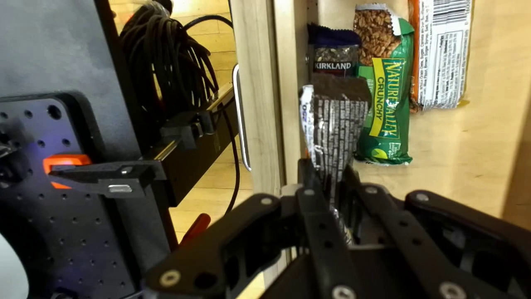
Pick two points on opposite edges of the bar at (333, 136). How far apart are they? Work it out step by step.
True size: about 2.7 cm
Edge pixels: (302, 126), (356, 144)
Size in pixels = sqrt((356 - 302)^2 + (144 - 126)^2) = 57 px
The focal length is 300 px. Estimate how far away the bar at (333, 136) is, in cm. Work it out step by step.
Depth = focal length * true size / size in pixels = 300 * 2.7 / 57 = 14.2 cm
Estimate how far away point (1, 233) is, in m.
0.291
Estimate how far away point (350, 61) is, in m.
0.244
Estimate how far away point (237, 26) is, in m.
0.173
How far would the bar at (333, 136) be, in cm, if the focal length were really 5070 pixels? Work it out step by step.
Depth = focal length * true size / size in pixels = 5070 * 2.7 / 57 = 240.2 cm
